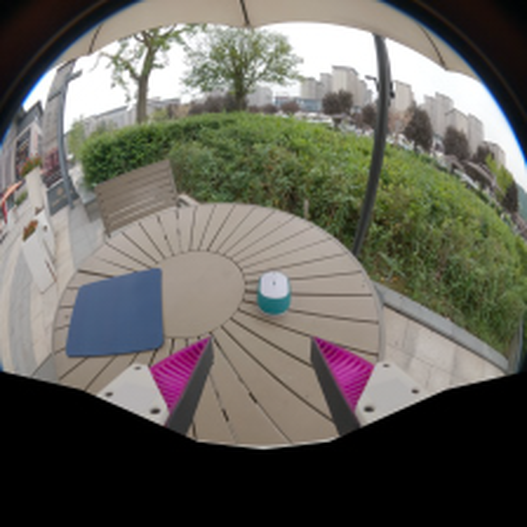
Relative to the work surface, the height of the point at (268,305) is 2.5 centimeters.
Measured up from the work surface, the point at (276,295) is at 3.4 centimeters.
